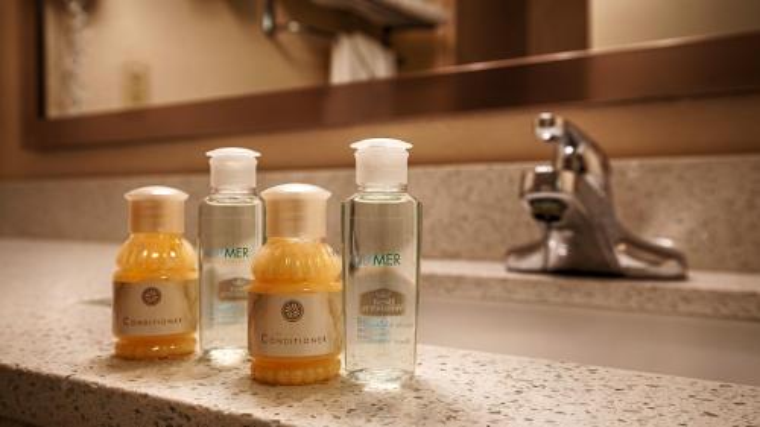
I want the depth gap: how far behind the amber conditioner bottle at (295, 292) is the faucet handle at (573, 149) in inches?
10.9 inches
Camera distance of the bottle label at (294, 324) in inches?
16.1 inches
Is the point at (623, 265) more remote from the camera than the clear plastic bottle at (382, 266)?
Yep
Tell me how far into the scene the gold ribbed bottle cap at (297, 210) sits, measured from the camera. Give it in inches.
16.4 inches
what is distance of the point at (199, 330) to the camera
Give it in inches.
18.3 inches
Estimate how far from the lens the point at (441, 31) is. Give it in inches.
34.4 inches
